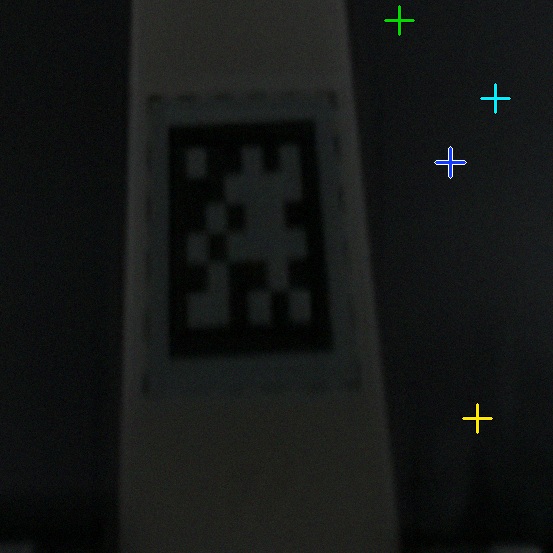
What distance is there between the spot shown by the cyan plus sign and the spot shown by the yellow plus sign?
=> 133 mm
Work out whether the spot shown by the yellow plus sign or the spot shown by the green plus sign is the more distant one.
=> the spot shown by the yellow plus sign
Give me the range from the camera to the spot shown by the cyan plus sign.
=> 313 mm
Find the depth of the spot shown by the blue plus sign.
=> 328 mm
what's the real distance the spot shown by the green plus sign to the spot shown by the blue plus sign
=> 54 mm
